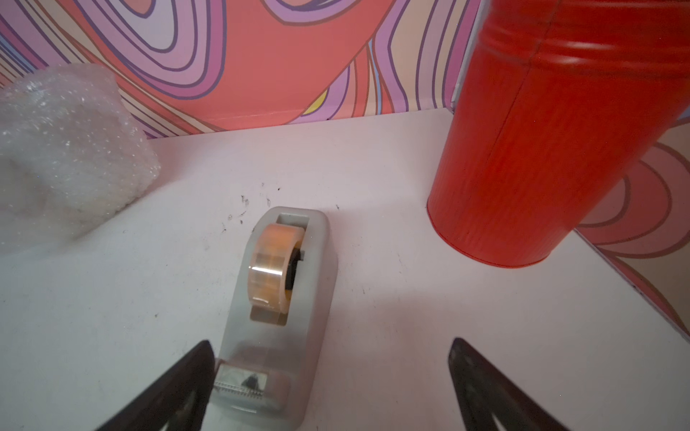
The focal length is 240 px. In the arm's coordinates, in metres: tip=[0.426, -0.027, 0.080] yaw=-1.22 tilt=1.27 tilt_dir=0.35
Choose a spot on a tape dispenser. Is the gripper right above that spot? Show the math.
Tape dispenser: pixel (284, 317)
Where the gripper would land: (338, 397)
Offset right in the image ≈ -0.032 m
Offset up in the image ≈ 0.030 m
Image right, in the arm's axes = (cos(yaw), sin(yaw)) = (cos(-1.22), sin(-1.22)) = (0.344, -0.939)
Image up, in the arm's axes = (-sin(yaw), cos(yaw)) = (0.939, 0.344)
Move = offset right · image right + offset up · image up = -0.032 · (0.344, -0.939) + 0.030 · (0.939, 0.344) = (0.017, 0.040) m
Target = tip + move = (0.426, -0.027) + (0.017, 0.040) = (0.443, 0.013) m
Length of the move = √(0.017² + 0.040²) = 0.043 m
Lined up (within 0.02 m)? 0.043 ≥ 0.02, so no
